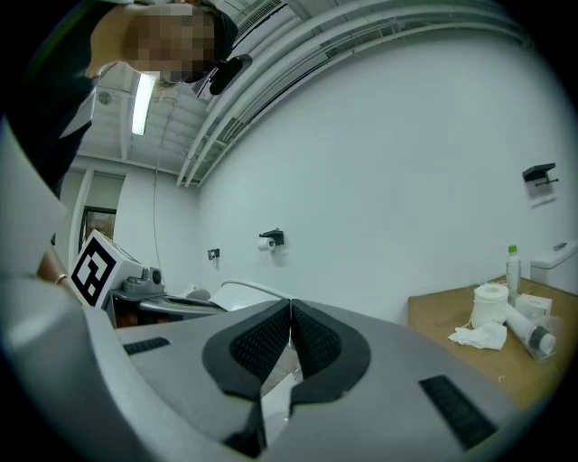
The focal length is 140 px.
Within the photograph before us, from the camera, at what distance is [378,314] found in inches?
21.60

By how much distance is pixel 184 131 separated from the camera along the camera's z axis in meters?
1.503

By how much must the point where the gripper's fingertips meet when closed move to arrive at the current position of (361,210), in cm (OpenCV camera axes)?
(38.1, -15.9, 55.7)

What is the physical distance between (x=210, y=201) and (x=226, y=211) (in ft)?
2.231

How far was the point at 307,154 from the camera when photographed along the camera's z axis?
90.6cm

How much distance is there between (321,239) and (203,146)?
2.137 meters

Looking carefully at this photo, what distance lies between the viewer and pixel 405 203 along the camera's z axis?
0.531 m

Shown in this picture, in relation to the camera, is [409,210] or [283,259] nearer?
[409,210]

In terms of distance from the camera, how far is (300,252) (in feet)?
2.883

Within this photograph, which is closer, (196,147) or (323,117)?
(323,117)

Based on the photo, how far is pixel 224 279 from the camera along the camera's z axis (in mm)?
1514

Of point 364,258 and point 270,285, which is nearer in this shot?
point 364,258

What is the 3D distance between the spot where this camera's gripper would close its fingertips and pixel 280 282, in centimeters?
92.2

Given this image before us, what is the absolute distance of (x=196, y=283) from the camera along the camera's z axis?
7.014 ft

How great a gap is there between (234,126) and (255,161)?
751mm

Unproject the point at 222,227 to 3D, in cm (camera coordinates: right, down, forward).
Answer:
(-86.3, -3.8, 162.1)

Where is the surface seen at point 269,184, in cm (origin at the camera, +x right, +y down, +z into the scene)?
(-18.0, -39.8, 112.4)

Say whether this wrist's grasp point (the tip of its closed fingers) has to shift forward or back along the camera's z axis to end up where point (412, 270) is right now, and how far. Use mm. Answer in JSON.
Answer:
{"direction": "forward", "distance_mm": 380}

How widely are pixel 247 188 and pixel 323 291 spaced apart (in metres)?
1.189

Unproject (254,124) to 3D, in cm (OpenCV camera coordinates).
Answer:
(-46.7, -137.7, 145.2)

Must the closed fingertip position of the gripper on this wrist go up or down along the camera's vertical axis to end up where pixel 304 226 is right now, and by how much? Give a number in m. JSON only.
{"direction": "up", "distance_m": 0.084}

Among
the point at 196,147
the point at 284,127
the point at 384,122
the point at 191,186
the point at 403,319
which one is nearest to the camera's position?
the point at 403,319

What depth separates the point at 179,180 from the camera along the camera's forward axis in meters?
2.057

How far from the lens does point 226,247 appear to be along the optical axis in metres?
1.520

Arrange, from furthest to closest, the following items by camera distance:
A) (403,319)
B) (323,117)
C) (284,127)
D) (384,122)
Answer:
1. (284,127)
2. (323,117)
3. (384,122)
4. (403,319)

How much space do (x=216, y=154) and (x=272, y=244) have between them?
2248 millimetres

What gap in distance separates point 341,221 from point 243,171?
49.25 inches
